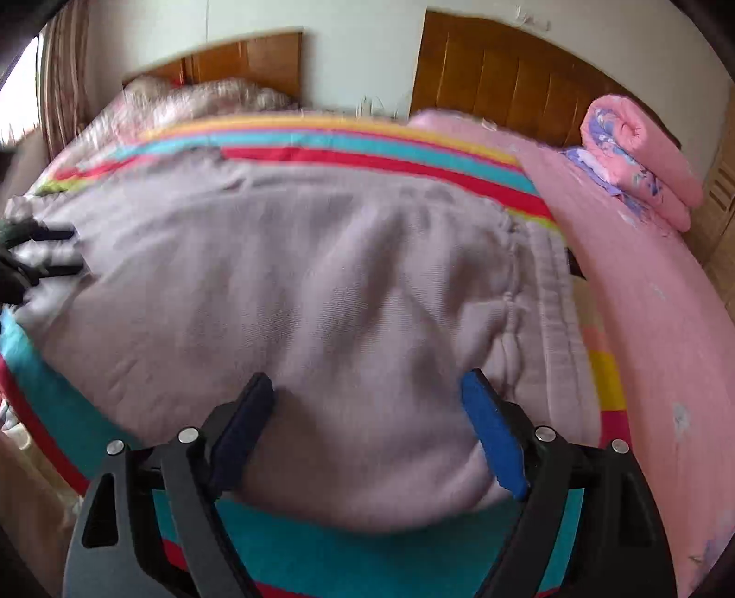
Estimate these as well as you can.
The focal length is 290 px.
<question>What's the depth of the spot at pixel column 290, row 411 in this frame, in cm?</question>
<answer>About 10.5 cm from the camera.</answer>
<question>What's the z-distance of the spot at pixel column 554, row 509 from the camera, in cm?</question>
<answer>Its depth is about 4.1 cm.</answer>
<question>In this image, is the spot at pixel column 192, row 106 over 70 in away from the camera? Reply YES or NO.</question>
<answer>NO.</answer>
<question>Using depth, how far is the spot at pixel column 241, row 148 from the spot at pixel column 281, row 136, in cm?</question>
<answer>Close to 6.3 cm.</answer>
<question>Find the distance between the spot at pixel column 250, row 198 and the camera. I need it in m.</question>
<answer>Roughly 0.183 m from the viewpoint.</answer>
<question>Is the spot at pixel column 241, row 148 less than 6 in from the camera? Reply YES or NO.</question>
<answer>NO.</answer>
